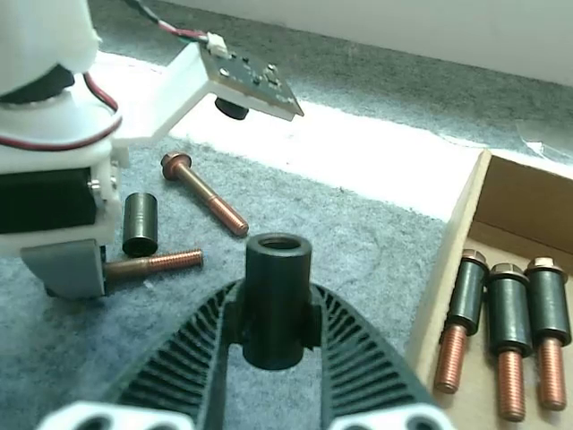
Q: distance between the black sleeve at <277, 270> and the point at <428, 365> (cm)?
around 6.6 centimeters
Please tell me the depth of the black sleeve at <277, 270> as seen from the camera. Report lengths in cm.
around 11.2 centimeters
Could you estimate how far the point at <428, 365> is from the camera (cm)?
around 13.7 centimeters
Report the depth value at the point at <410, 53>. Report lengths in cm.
around 40.7 centimeters
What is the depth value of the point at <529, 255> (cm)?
around 23.7 centimeters
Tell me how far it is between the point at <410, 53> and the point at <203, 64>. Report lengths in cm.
around 32.7 centimeters
